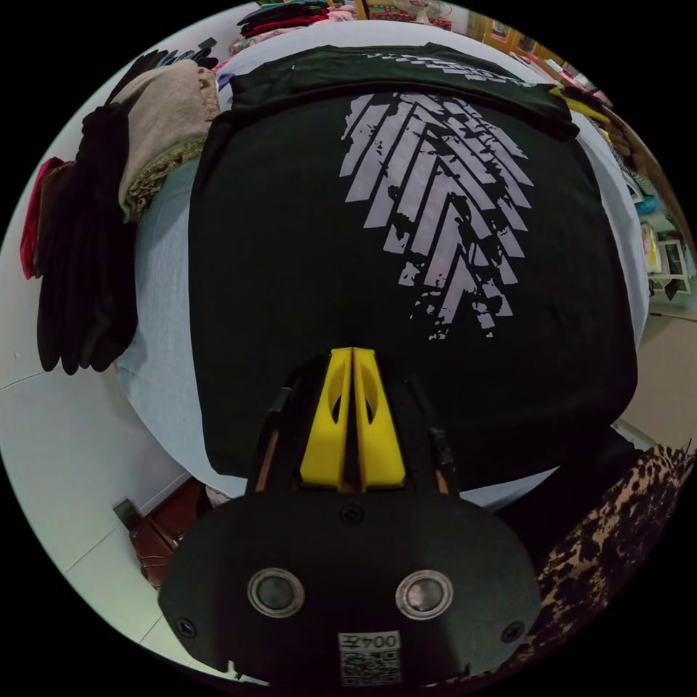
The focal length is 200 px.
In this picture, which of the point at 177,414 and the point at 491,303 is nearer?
the point at 491,303

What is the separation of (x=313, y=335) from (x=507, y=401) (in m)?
0.195

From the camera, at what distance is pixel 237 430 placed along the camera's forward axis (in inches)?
8.33

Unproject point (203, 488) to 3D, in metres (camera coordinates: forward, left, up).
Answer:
(0.646, 0.648, -0.585)

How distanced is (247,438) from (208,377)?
85 mm

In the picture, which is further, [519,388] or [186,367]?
[186,367]

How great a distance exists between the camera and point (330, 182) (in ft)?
0.493

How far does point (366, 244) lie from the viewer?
0.158 meters

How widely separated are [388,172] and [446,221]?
0.233 ft

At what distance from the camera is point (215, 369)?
20.3 cm

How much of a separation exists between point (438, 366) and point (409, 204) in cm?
14.4

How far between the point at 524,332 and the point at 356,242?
17.3 cm

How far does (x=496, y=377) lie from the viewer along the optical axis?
159 millimetres

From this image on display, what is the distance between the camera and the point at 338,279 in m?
0.167

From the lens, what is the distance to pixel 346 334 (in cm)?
17.4

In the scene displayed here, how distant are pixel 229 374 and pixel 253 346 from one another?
1.90 inches

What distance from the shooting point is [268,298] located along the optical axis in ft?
0.586

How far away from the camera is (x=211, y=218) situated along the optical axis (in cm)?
17.3

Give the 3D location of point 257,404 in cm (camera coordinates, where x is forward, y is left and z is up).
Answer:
(20.0, 9.9, -5.2)

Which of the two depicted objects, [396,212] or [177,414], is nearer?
[396,212]

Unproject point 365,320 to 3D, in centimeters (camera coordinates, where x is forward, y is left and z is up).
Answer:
(16.9, -1.3, 2.9)
